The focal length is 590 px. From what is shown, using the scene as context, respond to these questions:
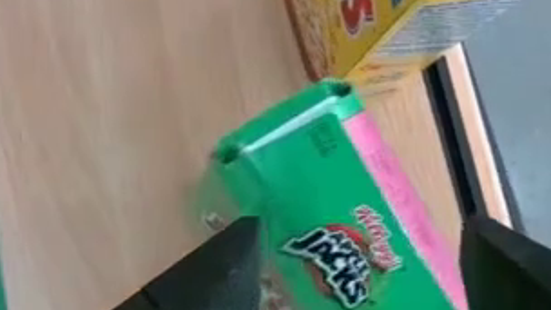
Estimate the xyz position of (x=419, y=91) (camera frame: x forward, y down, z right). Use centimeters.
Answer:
(28.3, -3.1, 7.0)

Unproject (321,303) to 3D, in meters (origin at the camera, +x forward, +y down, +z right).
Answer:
(0.139, 0.035, 0.011)

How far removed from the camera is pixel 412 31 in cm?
18.5

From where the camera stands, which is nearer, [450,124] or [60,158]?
[60,158]

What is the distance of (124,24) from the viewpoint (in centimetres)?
27.0

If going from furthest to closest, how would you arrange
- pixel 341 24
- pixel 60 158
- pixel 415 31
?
1. pixel 60 158
2. pixel 341 24
3. pixel 415 31

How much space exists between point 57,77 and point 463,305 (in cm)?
19.7

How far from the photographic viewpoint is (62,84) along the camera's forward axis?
26.1 centimetres

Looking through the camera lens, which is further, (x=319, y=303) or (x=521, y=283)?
(x=319, y=303)

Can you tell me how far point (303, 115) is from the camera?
0.143m

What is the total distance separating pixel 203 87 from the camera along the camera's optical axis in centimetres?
26.9

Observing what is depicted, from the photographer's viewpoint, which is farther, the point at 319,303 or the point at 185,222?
the point at 185,222

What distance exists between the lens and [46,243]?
247 millimetres

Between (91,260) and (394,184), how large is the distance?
0.500ft

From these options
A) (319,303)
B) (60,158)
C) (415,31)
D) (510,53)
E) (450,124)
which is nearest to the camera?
(319,303)

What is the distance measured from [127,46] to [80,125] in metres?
0.041

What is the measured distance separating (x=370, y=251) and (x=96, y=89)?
167 millimetres

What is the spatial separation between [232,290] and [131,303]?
15 mm

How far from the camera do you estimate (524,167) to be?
1218 mm

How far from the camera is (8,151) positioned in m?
0.253

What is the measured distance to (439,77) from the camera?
0.297m

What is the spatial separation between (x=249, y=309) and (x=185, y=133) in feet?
0.589

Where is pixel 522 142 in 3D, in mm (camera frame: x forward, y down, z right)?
(1229, -27, 532)
